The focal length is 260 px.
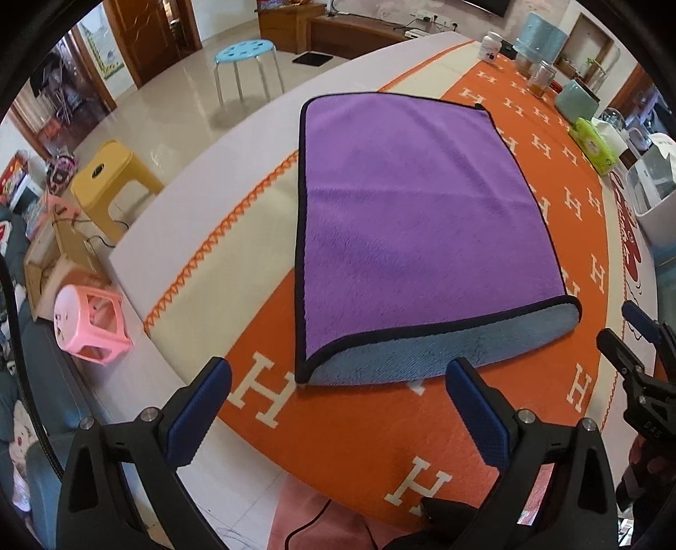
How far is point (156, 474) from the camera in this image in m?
0.040

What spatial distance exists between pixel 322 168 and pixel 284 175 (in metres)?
0.037

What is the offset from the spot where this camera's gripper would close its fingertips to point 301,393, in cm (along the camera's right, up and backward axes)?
(-2.5, -4.3, -4.7)

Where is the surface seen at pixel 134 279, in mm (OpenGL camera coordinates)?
(-194, 7, -195)

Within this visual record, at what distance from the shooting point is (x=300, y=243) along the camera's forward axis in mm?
207

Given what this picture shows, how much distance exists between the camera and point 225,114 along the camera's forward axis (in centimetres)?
128.4

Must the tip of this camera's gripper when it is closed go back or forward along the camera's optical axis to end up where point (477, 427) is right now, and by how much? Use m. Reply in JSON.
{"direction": "back", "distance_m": 0.054}

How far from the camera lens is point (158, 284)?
195mm

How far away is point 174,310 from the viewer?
189 millimetres

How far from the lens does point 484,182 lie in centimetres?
24.3

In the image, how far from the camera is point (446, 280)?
0.674 feet

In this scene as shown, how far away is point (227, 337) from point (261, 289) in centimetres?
4.7

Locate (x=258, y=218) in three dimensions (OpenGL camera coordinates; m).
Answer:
(-0.069, 0.060, -0.217)

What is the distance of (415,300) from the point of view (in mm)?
198

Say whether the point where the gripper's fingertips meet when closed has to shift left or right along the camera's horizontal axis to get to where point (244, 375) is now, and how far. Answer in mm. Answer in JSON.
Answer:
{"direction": "left", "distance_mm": 69}

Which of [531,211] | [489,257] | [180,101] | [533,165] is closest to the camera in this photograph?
[489,257]

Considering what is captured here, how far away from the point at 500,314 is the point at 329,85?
14.05 inches

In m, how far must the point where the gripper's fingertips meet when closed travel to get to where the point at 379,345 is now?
0.047

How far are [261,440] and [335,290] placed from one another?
12.9 centimetres

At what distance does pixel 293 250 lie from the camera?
21.0 centimetres

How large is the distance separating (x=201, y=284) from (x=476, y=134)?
371 mm

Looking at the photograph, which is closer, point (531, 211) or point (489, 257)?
point (489, 257)

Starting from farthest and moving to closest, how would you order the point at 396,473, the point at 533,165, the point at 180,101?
the point at 180,101
the point at 533,165
the point at 396,473

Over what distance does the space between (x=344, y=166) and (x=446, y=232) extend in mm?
116

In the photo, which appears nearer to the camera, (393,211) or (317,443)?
(317,443)

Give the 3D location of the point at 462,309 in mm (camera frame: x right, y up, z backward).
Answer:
(105, -19, -198)
